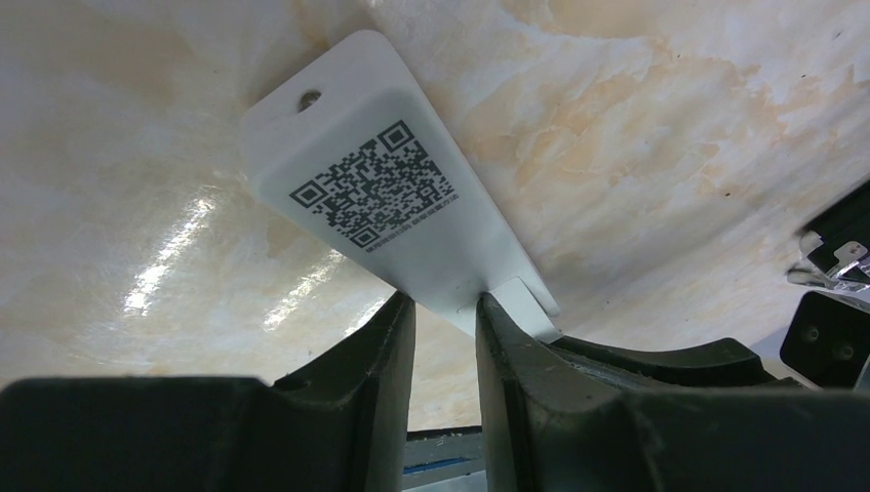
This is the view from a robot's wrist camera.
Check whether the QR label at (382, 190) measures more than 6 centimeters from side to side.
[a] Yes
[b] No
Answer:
[b] No
